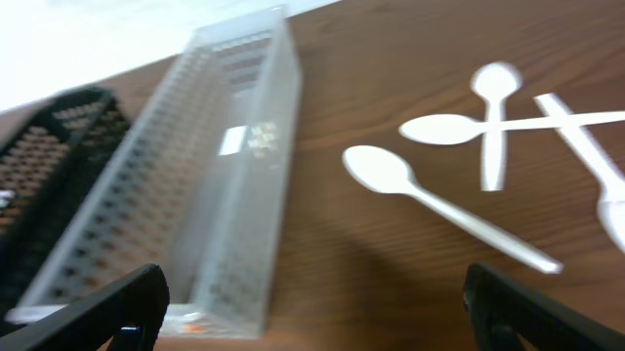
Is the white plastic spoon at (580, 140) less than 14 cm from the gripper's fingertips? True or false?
False
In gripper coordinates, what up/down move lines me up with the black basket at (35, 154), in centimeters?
Go 6.0 cm down.
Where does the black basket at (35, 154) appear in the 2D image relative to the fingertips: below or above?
The black basket at (35, 154) appears above the fingertips in the 2D image.
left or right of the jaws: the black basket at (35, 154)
left
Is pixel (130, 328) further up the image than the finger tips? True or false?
False.
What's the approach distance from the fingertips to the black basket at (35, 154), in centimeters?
Around 27.0 cm forward.
